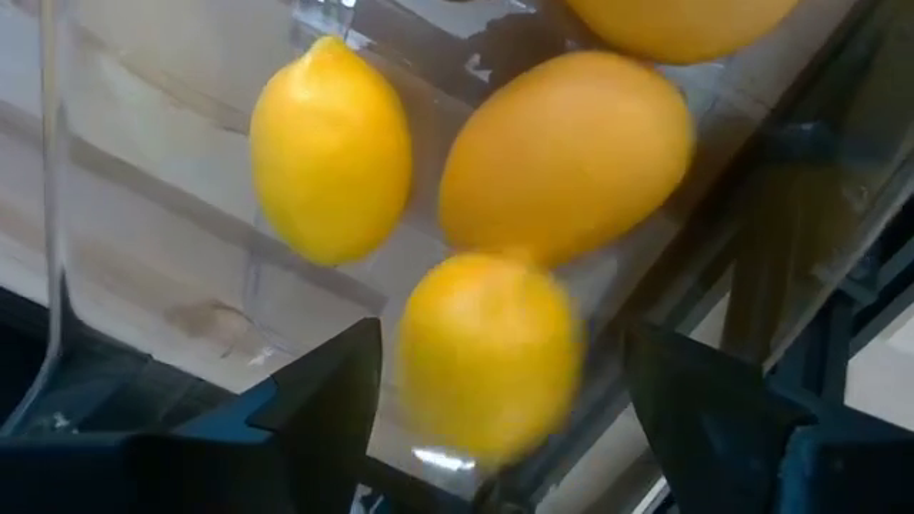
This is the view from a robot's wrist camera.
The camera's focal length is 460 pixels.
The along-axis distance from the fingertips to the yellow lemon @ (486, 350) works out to 1.1 cm.
